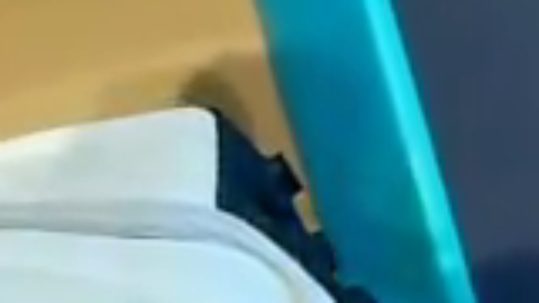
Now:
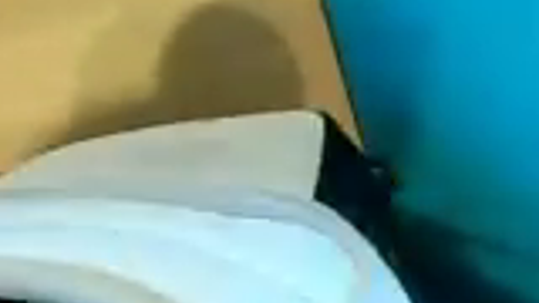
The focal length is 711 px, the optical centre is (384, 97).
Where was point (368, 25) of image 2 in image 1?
[304, 82]
